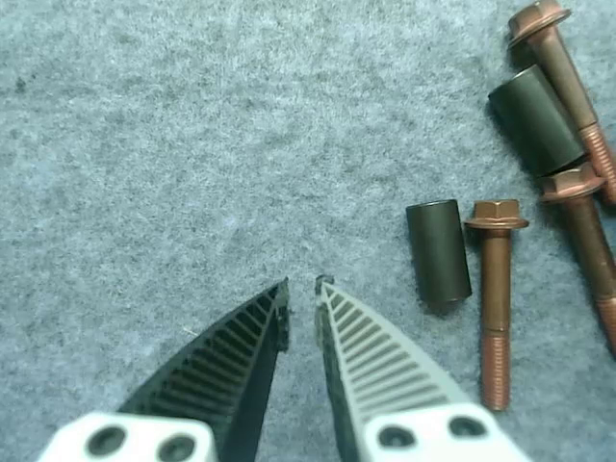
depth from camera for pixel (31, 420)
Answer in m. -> approx. 0.172 m
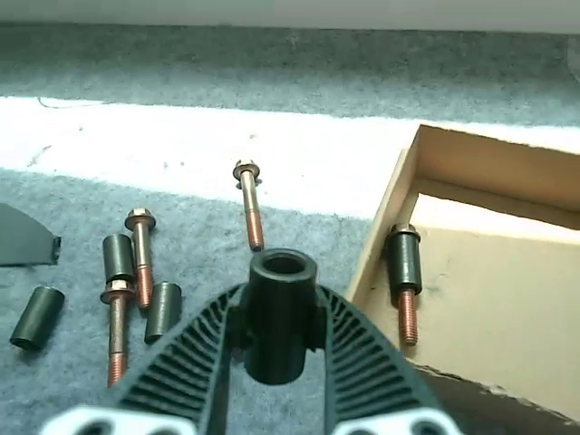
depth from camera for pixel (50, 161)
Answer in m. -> approx. 0.345 m
